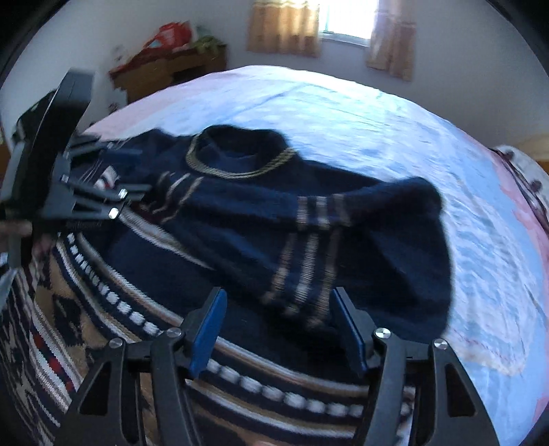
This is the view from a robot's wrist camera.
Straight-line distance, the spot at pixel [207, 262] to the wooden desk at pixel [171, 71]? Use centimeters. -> 204.9 centimeters
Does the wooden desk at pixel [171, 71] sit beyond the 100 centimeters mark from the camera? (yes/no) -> yes
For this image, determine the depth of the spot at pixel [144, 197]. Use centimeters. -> 19.3 centimeters
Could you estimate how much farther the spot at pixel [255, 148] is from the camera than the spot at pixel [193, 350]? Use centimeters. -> 18.5 centimeters
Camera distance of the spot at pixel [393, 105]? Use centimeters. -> 58.9 centimeters
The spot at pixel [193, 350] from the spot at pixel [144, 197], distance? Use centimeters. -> 19.3 centimeters
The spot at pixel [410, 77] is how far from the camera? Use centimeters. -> 108.5 centimeters
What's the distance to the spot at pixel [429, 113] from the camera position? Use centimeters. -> 67.7 centimeters
